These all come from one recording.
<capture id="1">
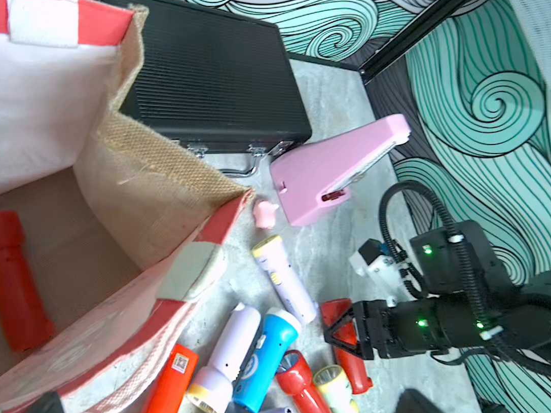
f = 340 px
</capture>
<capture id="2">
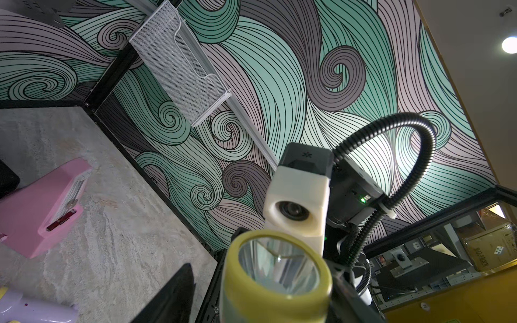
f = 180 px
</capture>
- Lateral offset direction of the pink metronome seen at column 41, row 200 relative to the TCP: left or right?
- Should be left.
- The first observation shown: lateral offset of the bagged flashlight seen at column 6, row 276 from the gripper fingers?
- 20.3 centimeters left to line up with the bagged flashlight seen at column 6, row 276.
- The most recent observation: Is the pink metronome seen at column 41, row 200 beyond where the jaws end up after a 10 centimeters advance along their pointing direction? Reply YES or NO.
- YES
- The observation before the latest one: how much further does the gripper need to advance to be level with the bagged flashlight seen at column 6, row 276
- That'd be 18.9 centimeters.
